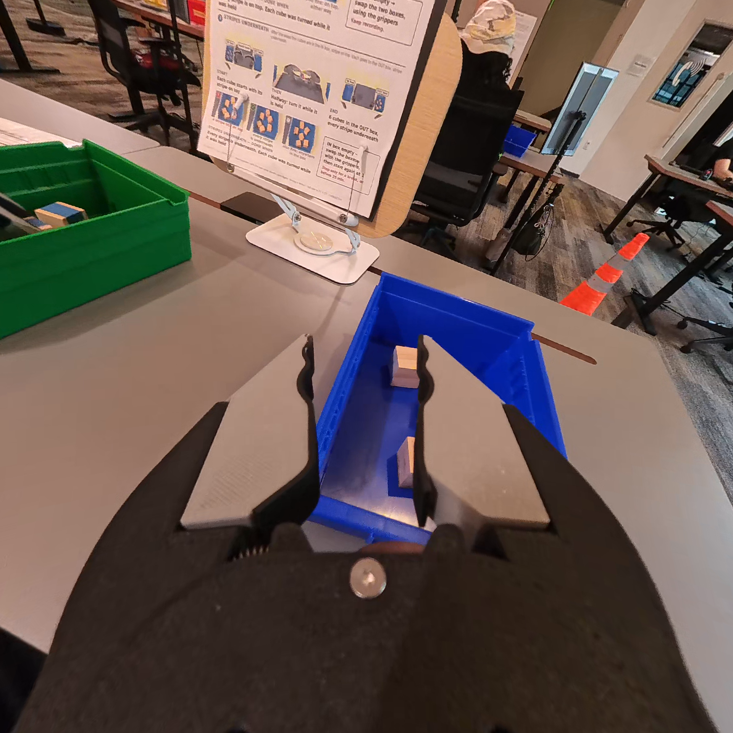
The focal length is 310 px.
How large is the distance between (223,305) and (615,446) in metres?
0.594

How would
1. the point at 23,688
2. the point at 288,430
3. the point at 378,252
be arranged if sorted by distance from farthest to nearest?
the point at 378,252, the point at 23,688, the point at 288,430

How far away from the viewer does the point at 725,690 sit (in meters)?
0.271

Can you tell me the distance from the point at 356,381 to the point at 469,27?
1.933 metres

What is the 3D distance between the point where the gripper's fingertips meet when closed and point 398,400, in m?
0.259

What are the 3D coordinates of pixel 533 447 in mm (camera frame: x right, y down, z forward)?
(43, 21, 79)

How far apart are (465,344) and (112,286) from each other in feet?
1.591

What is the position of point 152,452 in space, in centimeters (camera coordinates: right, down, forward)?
(-20.5, 8.2, 29.5)

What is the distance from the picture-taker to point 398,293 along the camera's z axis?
1.367 feet

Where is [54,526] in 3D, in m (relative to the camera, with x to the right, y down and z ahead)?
(-0.247, 0.127, 0.243)

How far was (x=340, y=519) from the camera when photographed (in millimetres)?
245

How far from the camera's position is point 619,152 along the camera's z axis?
4.921 metres

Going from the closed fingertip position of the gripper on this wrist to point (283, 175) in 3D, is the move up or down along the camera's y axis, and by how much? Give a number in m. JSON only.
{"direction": "up", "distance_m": 0.259}

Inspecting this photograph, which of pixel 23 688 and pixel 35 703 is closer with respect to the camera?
pixel 35 703

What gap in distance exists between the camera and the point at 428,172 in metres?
1.805

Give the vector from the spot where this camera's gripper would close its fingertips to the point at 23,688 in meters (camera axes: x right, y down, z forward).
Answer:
(-0.323, 0.317, 0.137)

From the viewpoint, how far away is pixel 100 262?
37.5 centimetres

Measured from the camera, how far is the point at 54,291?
13.78 inches

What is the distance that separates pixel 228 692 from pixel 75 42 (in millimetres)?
6818

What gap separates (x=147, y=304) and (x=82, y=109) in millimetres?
3846

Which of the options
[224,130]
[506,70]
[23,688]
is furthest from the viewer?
[506,70]

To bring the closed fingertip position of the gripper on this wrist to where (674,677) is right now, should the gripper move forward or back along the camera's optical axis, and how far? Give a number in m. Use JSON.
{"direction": "back", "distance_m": 0.109}

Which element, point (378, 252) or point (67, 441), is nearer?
point (67, 441)

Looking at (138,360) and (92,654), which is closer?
(92,654)

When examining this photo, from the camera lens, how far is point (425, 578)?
1.95 inches

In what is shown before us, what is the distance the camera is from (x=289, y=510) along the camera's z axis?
2.72 inches

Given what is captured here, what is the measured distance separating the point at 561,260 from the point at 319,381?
10.764 ft
